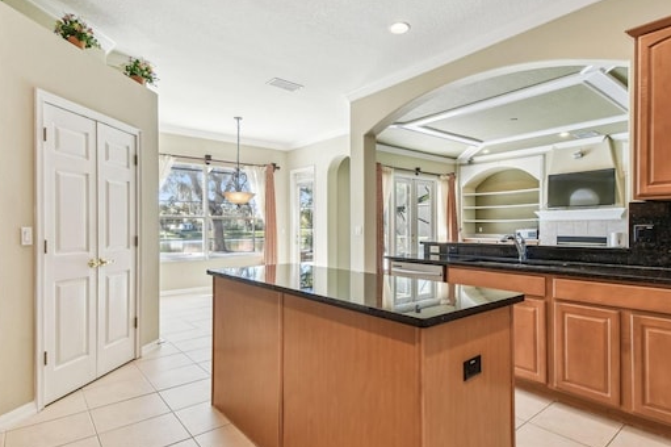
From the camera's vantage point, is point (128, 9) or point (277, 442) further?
point (128, 9)

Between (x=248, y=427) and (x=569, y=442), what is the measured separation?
185 centimetres

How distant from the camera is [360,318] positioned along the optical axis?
1.48m

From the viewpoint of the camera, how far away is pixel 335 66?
400 cm

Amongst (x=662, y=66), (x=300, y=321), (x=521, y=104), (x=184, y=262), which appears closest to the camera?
(x=300, y=321)

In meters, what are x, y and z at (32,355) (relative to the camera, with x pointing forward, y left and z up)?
(2.67, 2.00, -0.88)

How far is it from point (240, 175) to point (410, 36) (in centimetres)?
481

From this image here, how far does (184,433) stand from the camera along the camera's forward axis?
2353 millimetres

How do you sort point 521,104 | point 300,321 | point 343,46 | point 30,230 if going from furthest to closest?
1. point 521,104
2. point 343,46
3. point 30,230
4. point 300,321

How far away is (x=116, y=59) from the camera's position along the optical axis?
3920 mm

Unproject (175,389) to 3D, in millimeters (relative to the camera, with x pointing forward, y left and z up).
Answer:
(2998, 1213, -1270)

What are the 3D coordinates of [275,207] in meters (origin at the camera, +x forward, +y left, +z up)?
(7.65, 1.17, 0.32)

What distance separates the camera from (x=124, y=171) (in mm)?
3555

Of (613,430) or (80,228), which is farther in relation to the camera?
(80,228)

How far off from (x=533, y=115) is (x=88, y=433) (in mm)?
6007

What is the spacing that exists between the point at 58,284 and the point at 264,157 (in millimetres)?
5157

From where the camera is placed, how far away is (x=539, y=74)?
3.92 meters

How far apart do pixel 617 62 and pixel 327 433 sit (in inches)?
116

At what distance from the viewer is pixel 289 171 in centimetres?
801

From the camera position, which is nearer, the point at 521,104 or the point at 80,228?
the point at 80,228

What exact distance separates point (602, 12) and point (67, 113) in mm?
3895

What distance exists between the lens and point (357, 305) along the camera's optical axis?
142 centimetres

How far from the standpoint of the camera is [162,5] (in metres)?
3.00
